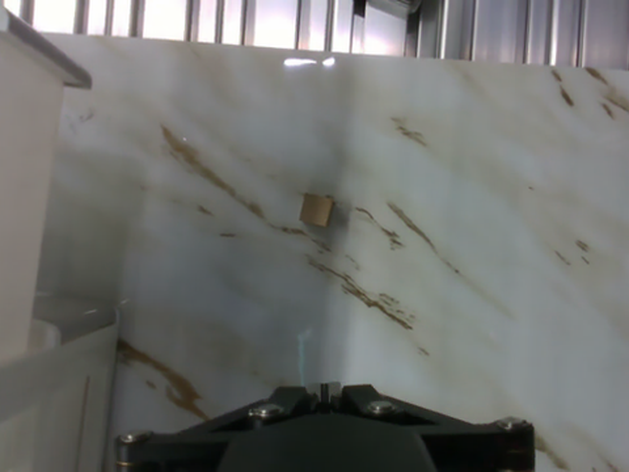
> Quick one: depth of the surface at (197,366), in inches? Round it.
17 in
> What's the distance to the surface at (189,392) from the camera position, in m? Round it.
0.43 m
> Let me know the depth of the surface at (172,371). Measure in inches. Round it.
17 in
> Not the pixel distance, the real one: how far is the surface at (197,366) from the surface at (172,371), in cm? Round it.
2 cm
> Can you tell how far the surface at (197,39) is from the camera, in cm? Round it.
43 cm
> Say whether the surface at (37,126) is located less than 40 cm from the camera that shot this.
yes
